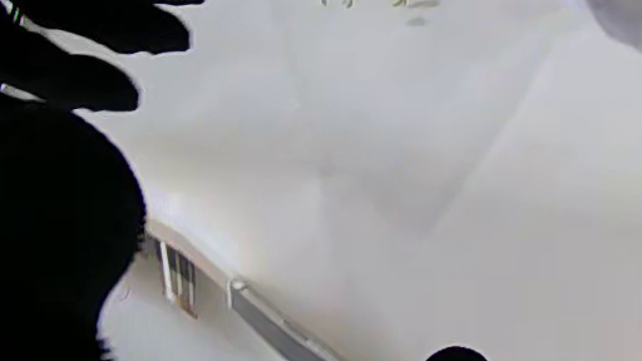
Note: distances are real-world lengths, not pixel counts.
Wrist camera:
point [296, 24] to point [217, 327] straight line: 0.325 m
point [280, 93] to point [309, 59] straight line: 0.043 m
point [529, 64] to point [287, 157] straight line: 0.239 m
